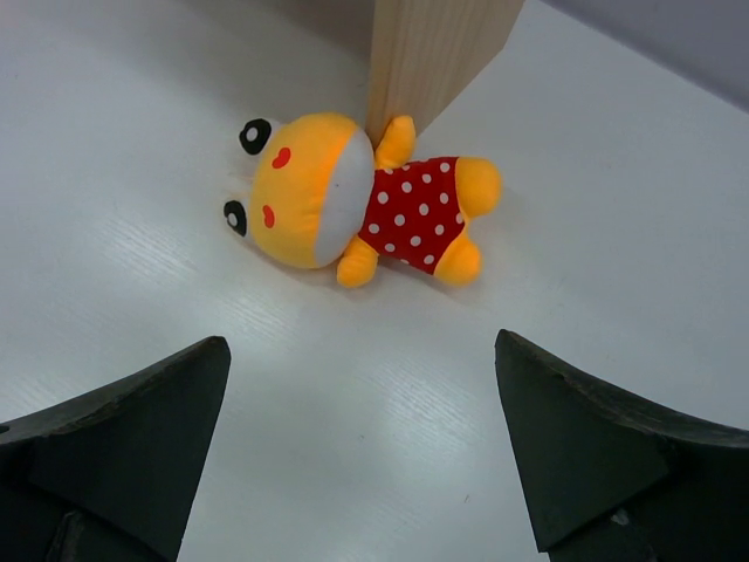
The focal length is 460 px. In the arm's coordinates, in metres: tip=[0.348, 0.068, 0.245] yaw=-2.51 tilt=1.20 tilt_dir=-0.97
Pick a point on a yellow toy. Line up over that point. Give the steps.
Yellow toy: at (329, 199)
Going straight down, the gripper lands at: (349, 399)
Error right in the image ≈ -0.016 m
Error up in the image ≈ 0.122 m
Image right, in the arm's axes = (cos(yaw), sin(yaw)) = (cos(-2.51), sin(-2.51)) = (-0.807, -0.590)
Image up, in the arm's axes = (-sin(yaw), cos(yaw)) = (0.590, -0.807)
Move = error right × image right + error up × image up = -0.016 × (-0.807, -0.590) + 0.122 × (0.590, -0.807) = (0.085, -0.089) m
New position = tip + move = (0.348, 0.068) + (0.085, -0.089) = (0.433, -0.021) m
Distance to move = √(0.085² + (-0.089)²) = 0.123 m
Already lined up (within 0.02 m)? 0.123 ≥ 0.02, so no
